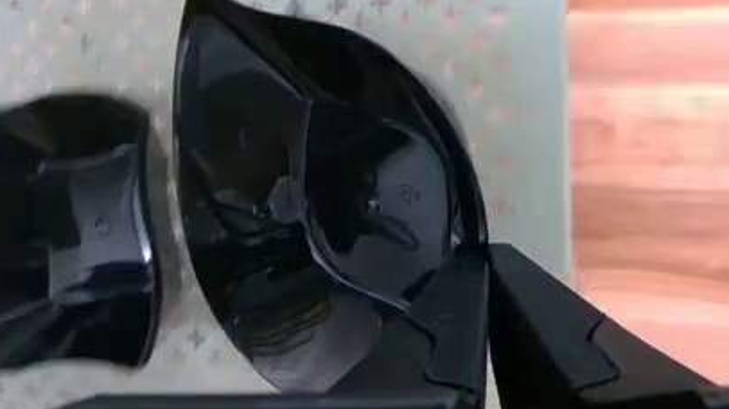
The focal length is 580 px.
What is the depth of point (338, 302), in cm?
13.1
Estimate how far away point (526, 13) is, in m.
0.191
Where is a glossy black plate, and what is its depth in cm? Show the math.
Pixel: (43, 291)
Endpoints: (30, 102), (44, 360)
Span in pixels = √((44 − 30)² + (360 − 102)²) = 258 px
Actual span ≈ 8.4 cm
Distance from the camera = focal length × actual span ÷ span in pixels = 580 × 8.4 ÷ 258 = 18.9 cm
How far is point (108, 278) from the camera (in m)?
0.194
